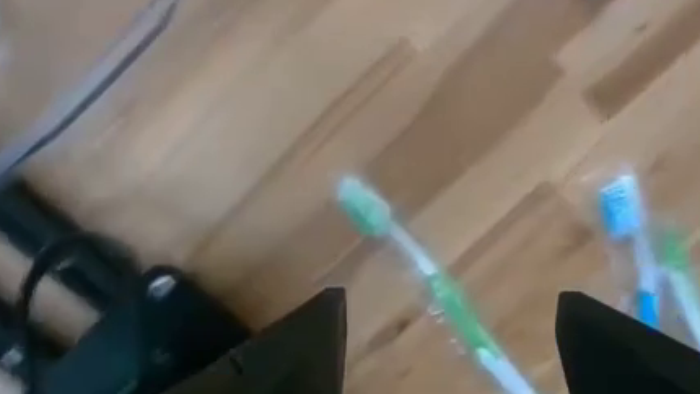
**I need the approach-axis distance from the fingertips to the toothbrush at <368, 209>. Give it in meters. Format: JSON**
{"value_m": 0.151}

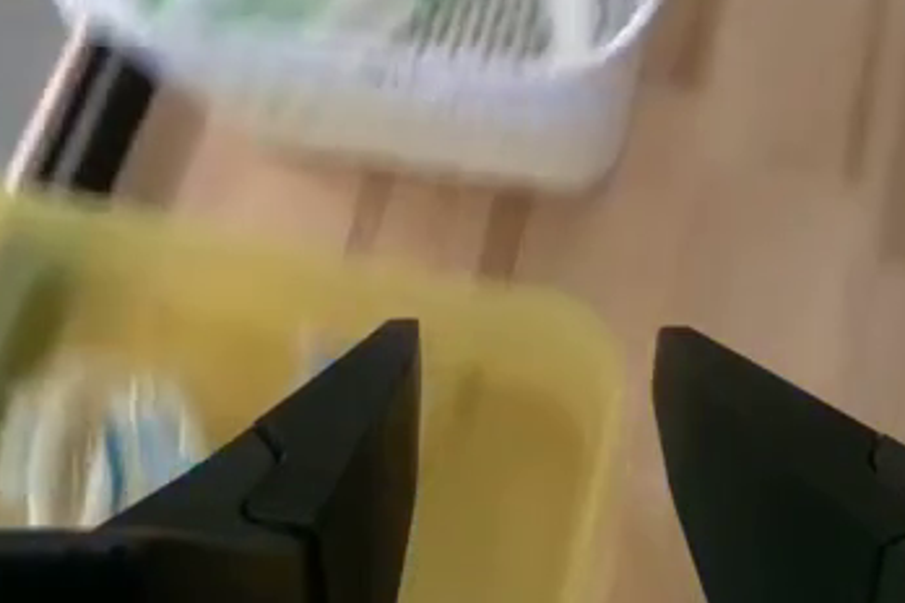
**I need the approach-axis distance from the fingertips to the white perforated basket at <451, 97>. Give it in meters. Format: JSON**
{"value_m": 0.095}

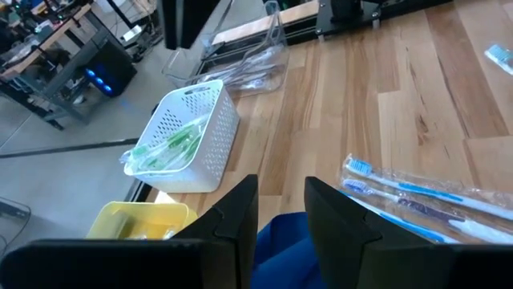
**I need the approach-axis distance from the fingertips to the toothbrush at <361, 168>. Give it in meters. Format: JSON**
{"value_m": 0.203}

